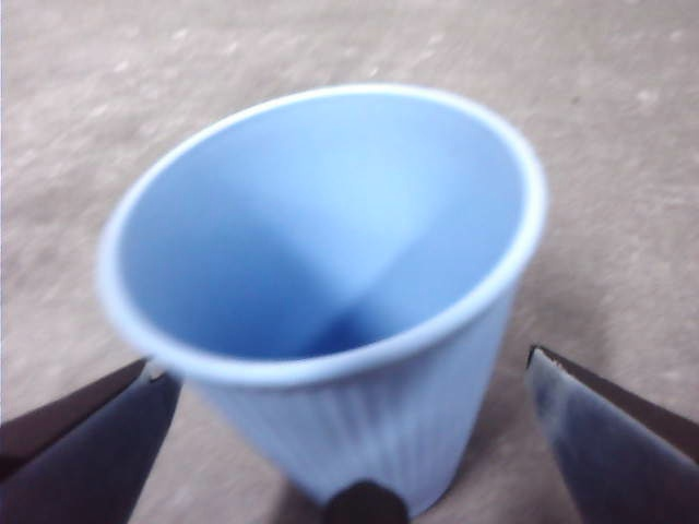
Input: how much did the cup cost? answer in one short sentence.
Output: i can't tell its price from the photo.
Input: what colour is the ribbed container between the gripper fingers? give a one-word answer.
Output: blue
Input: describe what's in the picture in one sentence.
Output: an empty light blue cup with ribbed sides is on a rough grey-brown surface, with dark gripper fingers on either side of it.
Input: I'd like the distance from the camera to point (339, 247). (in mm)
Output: about 148 mm
